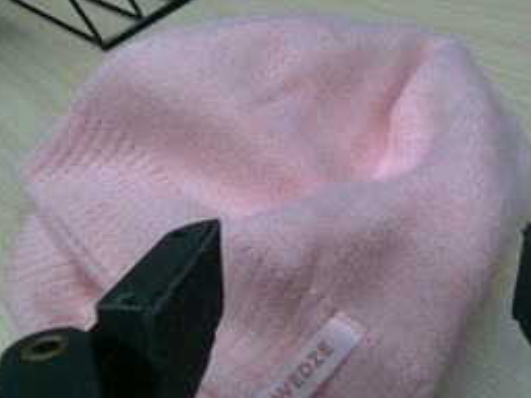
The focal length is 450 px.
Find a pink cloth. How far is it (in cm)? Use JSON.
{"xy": [318, 129], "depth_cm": 17.4}
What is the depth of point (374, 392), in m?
0.123
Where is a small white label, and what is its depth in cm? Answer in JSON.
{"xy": [326, 349], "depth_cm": 12.9}
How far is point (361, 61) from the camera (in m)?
0.185
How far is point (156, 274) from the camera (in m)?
0.074
